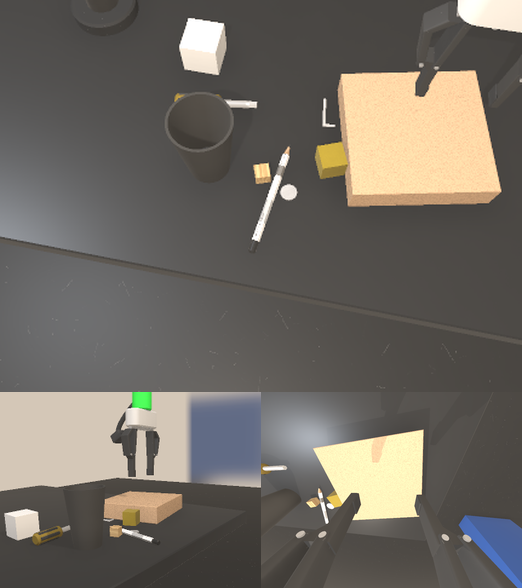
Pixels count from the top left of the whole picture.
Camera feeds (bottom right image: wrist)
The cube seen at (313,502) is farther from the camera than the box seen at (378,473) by 7.5 centimeters.
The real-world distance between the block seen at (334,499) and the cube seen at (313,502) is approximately 7.6 centimeters.
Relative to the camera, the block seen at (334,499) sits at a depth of 20.4 centimeters.
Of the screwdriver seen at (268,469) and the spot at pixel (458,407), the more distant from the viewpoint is the screwdriver seen at (268,469).
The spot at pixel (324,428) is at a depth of 16.1 centimeters.
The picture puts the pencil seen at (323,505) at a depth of 24.7 centimeters.
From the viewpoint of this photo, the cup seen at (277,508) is 19.6 centimeters away.
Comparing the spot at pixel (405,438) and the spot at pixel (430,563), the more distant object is the spot at pixel (430,563).
